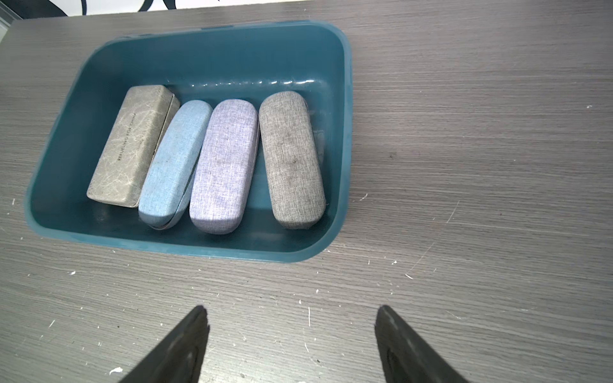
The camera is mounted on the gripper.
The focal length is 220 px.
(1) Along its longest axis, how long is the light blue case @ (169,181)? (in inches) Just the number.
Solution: 5.8
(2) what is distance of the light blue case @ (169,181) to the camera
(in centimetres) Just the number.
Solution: 23.7
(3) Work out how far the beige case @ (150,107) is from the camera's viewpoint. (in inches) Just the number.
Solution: 10.8
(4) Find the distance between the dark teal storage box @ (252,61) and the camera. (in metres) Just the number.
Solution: 0.282
